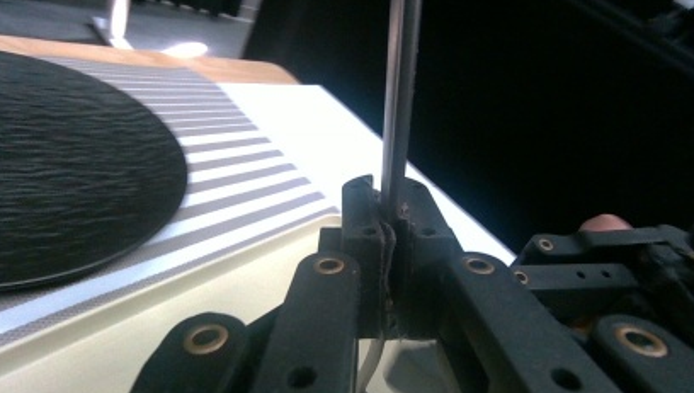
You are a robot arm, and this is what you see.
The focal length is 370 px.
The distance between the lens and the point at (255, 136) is 40 centimetres.
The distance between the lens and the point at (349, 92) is 135 centimetres.
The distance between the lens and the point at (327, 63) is 136 centimetres.
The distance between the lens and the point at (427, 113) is 118 centimetres.
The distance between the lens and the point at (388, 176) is 9 centimetres.
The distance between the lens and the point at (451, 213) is 49 centimetres.
